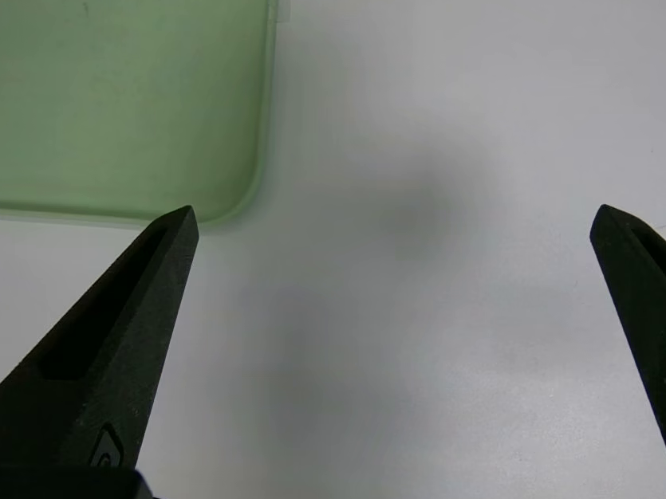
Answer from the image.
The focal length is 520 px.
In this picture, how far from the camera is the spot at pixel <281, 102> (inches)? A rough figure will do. 10in.
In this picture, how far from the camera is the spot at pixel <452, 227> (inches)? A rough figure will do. 10in.
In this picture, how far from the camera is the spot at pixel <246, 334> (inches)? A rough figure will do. 10in.
